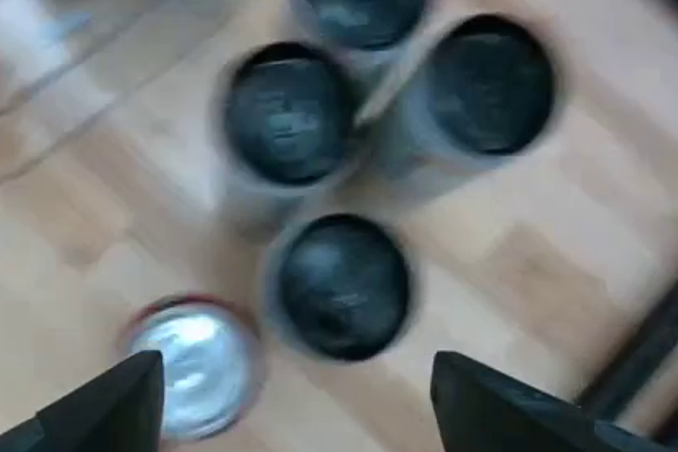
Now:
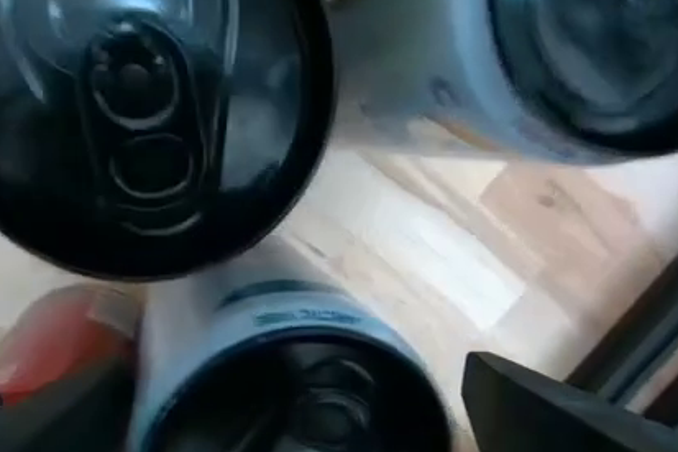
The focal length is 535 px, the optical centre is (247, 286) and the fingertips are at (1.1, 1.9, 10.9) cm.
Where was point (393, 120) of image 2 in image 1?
[403, 178]
